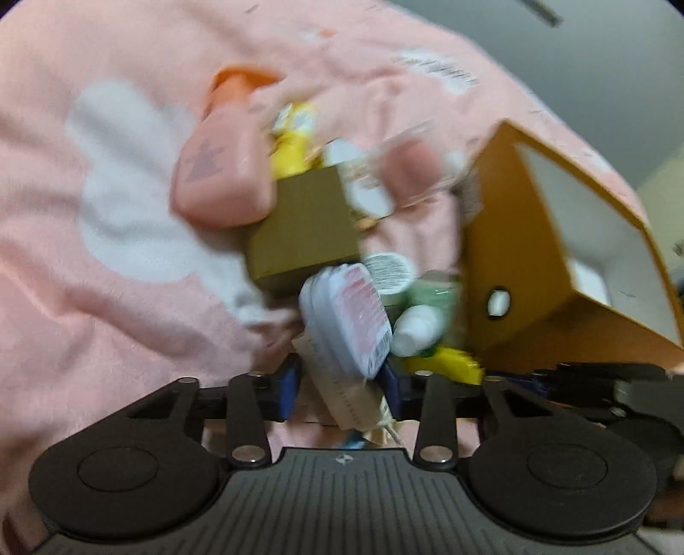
1. Would denying that the yellow bottle at (x=295, y=124) is to the left of the white cap at (x=419, y=328) be a mistake? Answer in JSON.
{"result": "yes"}
2. If the image were rotated 90 degrees clockwise, would the yellow bottle at (x=295, y=124) be above or below the white cap at (x=419, y=328)? Answer in JSON.
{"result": "above"}
